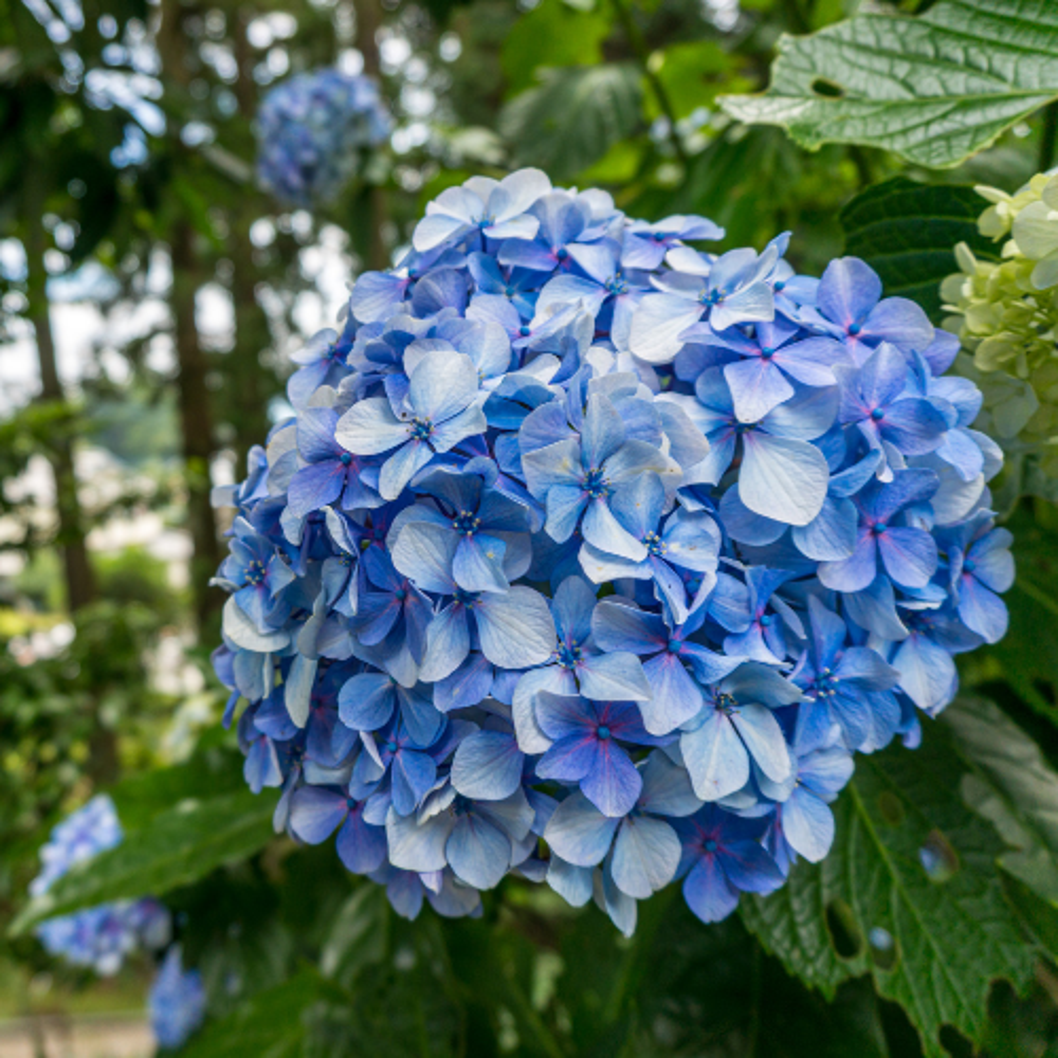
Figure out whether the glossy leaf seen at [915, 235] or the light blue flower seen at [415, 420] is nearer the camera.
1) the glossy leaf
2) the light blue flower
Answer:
2
